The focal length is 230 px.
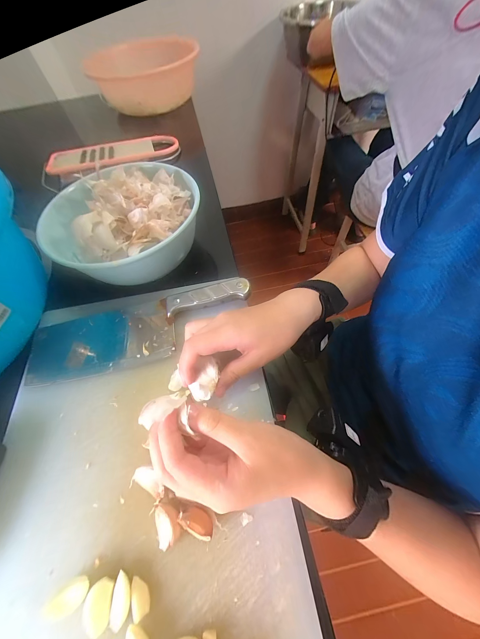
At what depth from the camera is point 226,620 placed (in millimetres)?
169

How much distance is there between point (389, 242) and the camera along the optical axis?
10.62 inches

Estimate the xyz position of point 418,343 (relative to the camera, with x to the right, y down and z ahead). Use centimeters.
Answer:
(16.1, 2.2, 20.9)

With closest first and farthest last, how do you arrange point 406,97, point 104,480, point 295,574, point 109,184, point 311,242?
point 295,574
point 104,480
point 109,184
point 406,97
point 311,242

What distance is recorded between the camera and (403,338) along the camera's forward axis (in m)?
0.223

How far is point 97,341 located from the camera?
283 mm

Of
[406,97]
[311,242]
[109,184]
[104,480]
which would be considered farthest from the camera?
[311,242]

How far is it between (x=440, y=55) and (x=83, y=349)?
2.875 feet

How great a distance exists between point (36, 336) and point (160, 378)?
0.182 metres

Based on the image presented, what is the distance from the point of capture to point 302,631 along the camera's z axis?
0.164 m

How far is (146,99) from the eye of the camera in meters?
0.561

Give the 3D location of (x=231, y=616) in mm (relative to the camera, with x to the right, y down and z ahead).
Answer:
(-6, 217, 169)

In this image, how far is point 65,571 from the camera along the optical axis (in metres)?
0.186

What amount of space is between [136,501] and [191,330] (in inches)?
6.26

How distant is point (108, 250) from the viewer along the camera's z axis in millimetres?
285

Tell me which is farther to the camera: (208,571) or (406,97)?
(406,97)

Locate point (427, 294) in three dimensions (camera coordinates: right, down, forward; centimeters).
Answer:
(15.8, -2.1, 19.6)

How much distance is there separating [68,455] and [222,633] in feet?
0.631

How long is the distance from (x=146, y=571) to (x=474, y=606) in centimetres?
25.8

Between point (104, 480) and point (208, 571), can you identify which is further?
point (104, 480)

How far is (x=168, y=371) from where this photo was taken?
262 millimetres

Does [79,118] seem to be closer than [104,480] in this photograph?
No

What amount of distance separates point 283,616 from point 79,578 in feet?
0.512
